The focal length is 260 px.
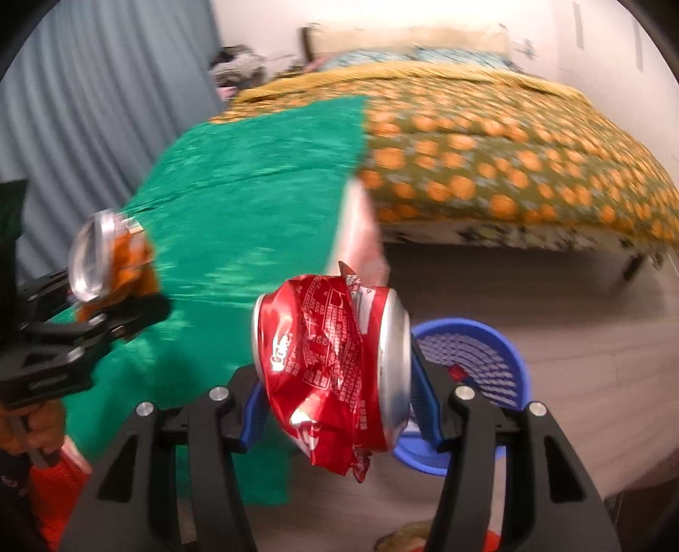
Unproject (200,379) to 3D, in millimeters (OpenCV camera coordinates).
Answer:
(-112, 80, 180)

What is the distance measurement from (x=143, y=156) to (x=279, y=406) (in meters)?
1.836

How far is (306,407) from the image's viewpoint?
2.88 inches

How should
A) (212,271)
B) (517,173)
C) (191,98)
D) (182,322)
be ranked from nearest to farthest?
1. (182,322)
2. (212,271)
3. (517,173)
4. (191,98)

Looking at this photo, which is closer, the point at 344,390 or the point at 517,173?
the point at 344,390

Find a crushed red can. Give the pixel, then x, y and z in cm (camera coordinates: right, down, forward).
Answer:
(326,374), at (-0.4, 3.0, 7.9)

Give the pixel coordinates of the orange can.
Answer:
(127, 263)

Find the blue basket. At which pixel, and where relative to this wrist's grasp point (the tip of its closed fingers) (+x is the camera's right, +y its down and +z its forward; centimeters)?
(479, 352), offset (25.9, 9.8, 29.2)

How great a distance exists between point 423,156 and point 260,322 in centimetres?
47.1

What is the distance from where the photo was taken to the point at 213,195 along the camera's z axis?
0.389m

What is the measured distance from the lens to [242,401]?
0.073 metres

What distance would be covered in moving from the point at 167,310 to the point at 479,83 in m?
1.222

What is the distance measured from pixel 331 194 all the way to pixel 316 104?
1.667ft

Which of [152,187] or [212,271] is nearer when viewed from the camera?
[212,271]

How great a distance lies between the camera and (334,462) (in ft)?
0.228

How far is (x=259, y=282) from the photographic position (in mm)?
234

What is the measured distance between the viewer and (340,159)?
1.203 feet

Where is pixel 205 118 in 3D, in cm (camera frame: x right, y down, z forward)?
(-99.3, -119.8, 148.5)

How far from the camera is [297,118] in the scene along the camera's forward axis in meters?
0.550

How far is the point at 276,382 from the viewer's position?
7.7 centimetres
